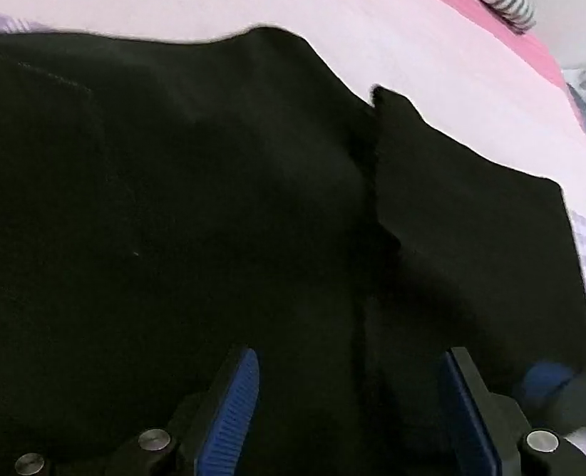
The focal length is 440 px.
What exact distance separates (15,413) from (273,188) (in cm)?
12.7

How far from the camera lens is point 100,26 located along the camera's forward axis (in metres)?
0.181

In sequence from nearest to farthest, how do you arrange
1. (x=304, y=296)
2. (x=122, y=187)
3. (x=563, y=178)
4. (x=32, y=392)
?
(x=32, y=392)
(x=122, y=187)
(x=304, y=296)
(x=563, y=178)

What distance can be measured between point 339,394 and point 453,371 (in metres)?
0.071

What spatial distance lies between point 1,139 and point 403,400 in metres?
0.181

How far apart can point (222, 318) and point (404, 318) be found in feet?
0.280

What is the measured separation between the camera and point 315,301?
17.0 cm

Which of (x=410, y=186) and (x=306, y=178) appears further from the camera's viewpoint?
(x=410, y=186)

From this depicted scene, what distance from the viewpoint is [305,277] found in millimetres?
172

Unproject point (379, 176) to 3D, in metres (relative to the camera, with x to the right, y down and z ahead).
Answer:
(0.042, -0.030, 0.211)

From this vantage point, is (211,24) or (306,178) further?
(211,24)

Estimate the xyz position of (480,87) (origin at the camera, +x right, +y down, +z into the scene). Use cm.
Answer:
(17.9, -14.8, 37.9)

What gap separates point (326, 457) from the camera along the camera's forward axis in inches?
5.78

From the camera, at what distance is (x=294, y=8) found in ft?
0.873

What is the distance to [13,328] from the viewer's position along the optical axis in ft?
0.356

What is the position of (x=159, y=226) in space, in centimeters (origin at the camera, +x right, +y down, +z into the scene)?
(-4.6, -0.4, 14.6)

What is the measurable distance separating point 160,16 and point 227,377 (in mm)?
189

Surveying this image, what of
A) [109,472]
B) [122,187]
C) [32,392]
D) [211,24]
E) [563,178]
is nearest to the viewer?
[109,472]

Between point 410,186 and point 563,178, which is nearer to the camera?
point 410,186

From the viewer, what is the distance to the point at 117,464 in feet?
0.227

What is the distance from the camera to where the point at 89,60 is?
0.461 feet

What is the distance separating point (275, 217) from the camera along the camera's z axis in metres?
0.174

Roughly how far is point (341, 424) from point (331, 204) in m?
0.092
